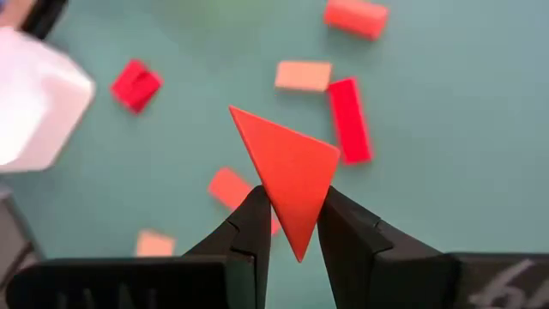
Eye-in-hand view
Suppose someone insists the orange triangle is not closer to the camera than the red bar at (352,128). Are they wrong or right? wrong
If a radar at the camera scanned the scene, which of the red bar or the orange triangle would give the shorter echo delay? the orange triangle
